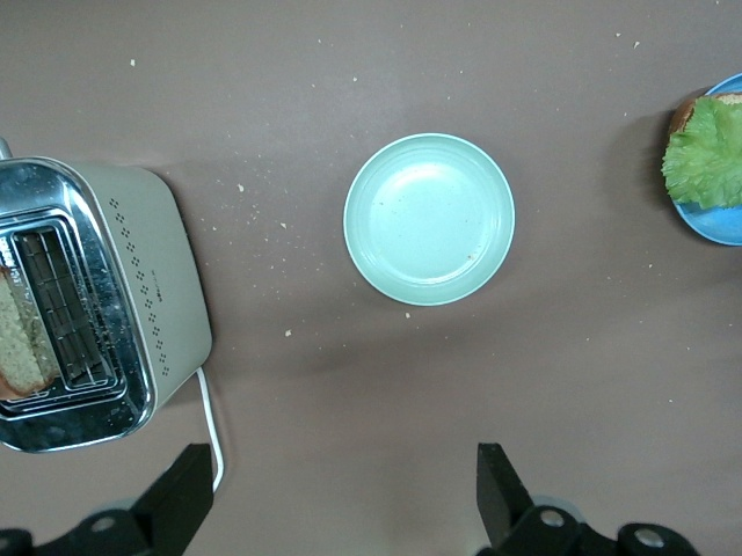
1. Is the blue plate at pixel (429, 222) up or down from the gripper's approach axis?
The gripper should go up.
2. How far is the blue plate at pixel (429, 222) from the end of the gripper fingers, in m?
Roughly 0.405 m.
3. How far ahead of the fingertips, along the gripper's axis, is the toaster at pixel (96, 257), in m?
Approximately 0.202 m.
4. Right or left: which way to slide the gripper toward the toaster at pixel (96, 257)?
Left, that's it.
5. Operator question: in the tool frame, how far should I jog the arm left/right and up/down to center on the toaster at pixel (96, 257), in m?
Go 0.214 m to the left and 0.065 m up.
